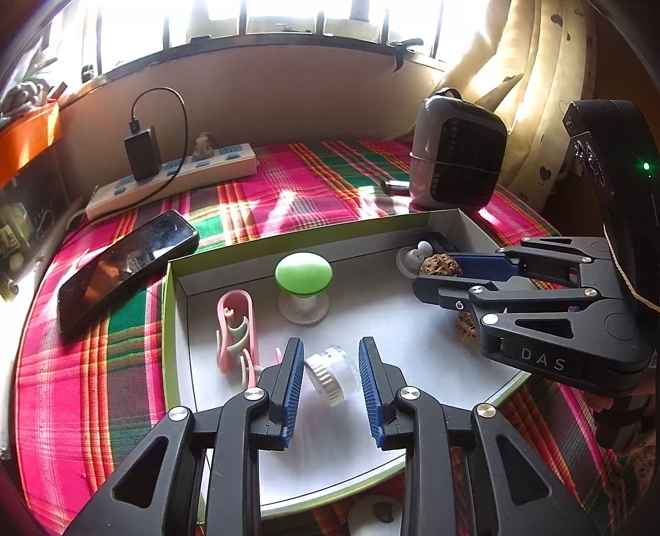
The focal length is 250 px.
The range from the camera to the green mushroom-shaped knob seen at [303, 274] is 6 in.
The range from the camera to the small white ribbed cap seen at [332, 375] is 4 in.
The range from the camera to the pink clip seen at [234, 330] is 5 in.
The range from the camera to the phone seen at [128, 267] is 7 in.
The range from the camera to pixel [238, 258] is 6 in.
